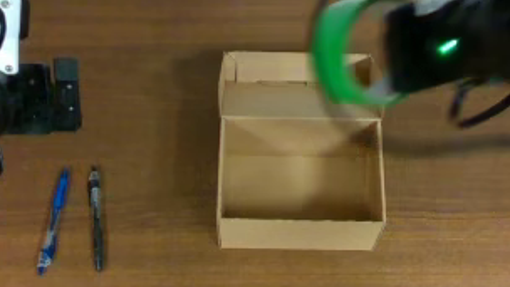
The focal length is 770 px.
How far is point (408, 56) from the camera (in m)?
0.589
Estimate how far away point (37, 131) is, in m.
0.703
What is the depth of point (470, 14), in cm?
54.0
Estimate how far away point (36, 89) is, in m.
0.693
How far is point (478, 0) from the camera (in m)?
0.550
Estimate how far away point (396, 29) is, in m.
0.583
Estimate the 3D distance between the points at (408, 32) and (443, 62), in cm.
3.6
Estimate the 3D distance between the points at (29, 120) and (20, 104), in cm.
1.7
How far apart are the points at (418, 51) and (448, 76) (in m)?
0.034
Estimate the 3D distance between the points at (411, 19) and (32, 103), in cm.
34.3
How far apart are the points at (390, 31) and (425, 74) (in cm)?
4.4
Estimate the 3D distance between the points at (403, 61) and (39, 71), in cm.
32.2
